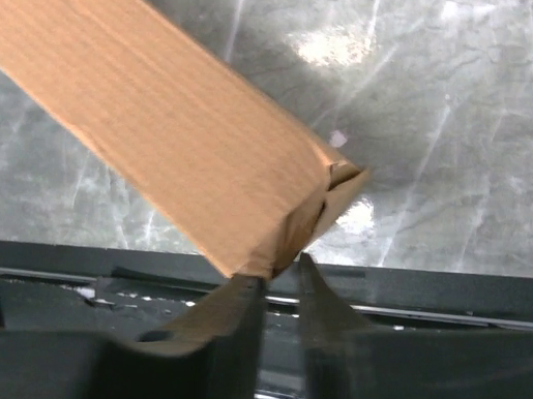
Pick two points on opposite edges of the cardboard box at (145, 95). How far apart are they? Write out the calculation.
True span ≈ 5.9 cm
Edges: (97, 153), (191, 40)
Apparent span = sqrt((191 - 97)^2 + (153 - 40)^2) = 147 px
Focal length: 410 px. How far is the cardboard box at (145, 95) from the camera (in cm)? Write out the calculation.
Depth = focal length * true span / apparent span = 410 * 5.9 / 147 = 16.5 cm
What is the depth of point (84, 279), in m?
0.33
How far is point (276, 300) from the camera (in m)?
0.26
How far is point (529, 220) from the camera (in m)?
0.20
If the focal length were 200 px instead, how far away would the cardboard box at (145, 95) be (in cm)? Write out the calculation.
Depth = focal length * true span / apparent span = 200 * 5.9 / 147 = 8.0 cm
